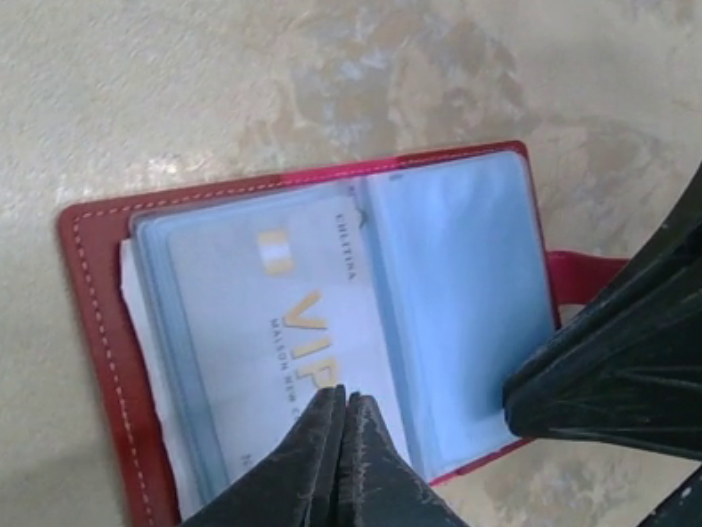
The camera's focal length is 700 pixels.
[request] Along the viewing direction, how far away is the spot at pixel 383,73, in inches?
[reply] It's roughly 8.6 in from the lens.
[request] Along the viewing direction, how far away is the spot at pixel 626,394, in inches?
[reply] It's roughly 7.5 in from the lens.
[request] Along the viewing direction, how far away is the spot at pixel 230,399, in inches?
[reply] It's roughly 6.7 in from the lens.
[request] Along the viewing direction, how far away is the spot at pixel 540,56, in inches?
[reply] It's roughly 10.5 in from the lens.
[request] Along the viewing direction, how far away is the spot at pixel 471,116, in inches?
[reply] It's roughly 9.5 in from the lens.
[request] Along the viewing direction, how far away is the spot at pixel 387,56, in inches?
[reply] It's roughly 8.6 in from the lens.
